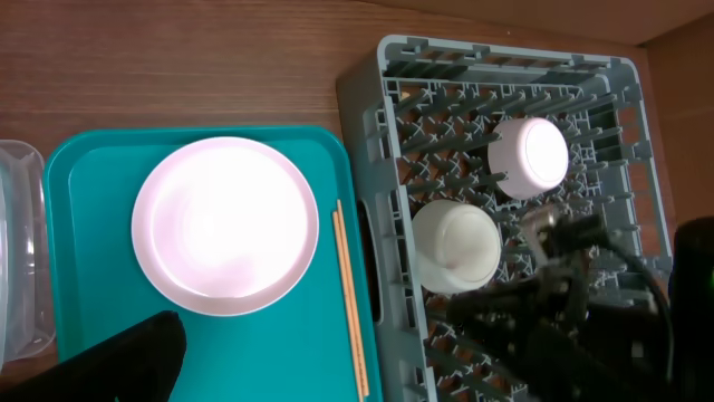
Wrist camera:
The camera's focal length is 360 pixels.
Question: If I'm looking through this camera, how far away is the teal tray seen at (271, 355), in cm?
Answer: ~39.9 centimetres

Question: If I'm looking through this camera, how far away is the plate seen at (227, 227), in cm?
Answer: ~39.1 centimetres

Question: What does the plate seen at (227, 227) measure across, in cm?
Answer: ~18.7 centimetres

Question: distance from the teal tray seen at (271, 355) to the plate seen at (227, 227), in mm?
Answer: ~150 millimetres

